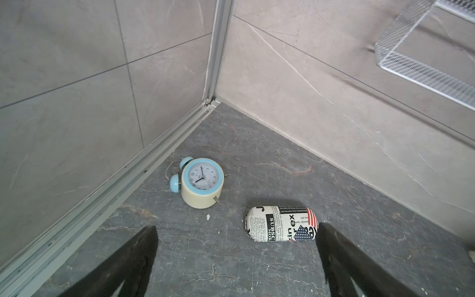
gripper aperture needed for the clock, in inches? Roughly is fine. -> The clock: about 4 inches.
depth from camera for the clock
[inches] Roughly is fine. -> Roughly 13 inches from the viewpoint.
